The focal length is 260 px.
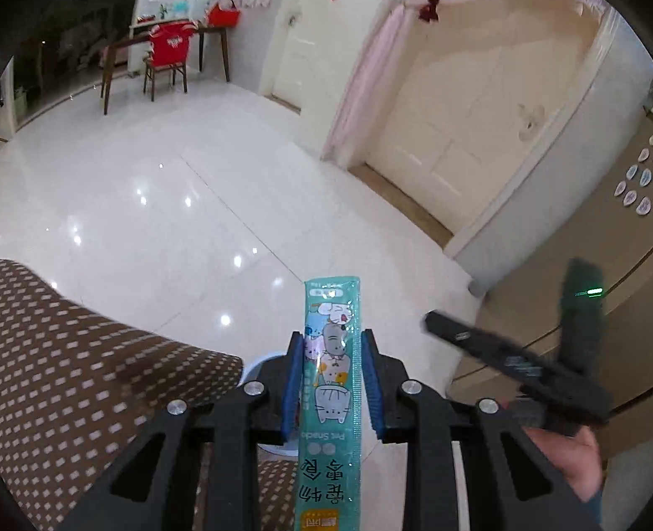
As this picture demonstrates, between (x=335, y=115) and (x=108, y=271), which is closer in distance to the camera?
(x=108, y=271)

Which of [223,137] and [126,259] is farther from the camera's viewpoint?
[223,137]

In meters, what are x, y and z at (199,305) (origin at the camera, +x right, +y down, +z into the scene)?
(-0.463, 0.141, 0.859)

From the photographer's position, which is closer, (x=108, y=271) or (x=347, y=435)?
(x=347, y=435)

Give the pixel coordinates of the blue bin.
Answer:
[255, 367]

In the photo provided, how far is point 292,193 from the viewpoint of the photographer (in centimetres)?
137.3

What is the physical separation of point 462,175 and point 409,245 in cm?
58.1

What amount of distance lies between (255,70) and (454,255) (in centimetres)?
259.0

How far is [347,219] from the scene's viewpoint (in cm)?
138.3

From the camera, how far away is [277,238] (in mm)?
1157

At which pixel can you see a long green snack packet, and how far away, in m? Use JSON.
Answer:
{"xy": [332, 396], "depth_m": 0.102}

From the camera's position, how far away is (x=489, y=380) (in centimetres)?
70.6

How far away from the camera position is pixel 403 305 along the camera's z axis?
3.746ft

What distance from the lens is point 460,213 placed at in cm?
152.0

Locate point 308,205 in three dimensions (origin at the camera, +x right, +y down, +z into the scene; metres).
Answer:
(-0.096, -0.316, 1.349)

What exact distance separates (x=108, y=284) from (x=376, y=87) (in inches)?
63.88

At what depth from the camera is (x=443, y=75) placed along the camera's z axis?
3.577ft

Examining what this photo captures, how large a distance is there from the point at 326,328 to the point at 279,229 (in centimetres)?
111.0

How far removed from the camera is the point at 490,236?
124.0 cm
